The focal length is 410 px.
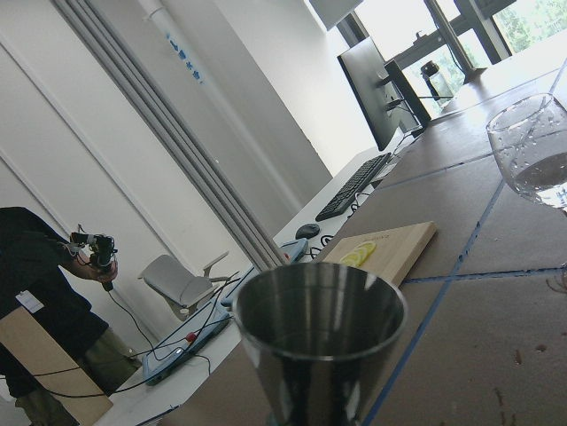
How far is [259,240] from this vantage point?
854mm

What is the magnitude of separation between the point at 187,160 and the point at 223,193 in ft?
0.312

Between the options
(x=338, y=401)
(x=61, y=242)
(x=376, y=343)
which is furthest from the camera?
(x=61, y=242)

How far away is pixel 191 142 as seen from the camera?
0.811 metres

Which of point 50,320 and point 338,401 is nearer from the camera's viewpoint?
point 338,401

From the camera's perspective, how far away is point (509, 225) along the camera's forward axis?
24.30 inches

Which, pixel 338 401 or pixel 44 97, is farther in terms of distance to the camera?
pixel 44 97

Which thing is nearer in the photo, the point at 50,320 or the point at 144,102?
the point at 144,102

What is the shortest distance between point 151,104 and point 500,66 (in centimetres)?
133.5

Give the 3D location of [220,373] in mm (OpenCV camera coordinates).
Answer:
(-115, 284, 743)

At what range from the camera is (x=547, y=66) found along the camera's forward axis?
3.892 ft

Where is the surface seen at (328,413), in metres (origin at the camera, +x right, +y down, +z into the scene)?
(0.017, 0.075, 0.156)

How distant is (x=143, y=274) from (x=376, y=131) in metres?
1.451

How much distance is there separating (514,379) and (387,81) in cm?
130.5

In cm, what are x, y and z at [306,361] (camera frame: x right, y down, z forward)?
(0.8, 5.3, 15.0)

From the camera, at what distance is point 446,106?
4.788 feet

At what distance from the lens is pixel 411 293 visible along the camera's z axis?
0.616 m

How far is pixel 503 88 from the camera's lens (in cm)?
125.8

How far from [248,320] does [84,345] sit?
1.564 m

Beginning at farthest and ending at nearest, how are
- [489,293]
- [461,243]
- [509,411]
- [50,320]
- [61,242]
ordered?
1. [50,320]
2. [61,242]
3. [461,243]
4. [489,293]
5. [509,411]

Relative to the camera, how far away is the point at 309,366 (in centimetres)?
15.0

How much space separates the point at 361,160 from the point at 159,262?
1.254m

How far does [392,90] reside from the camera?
1.560 meters
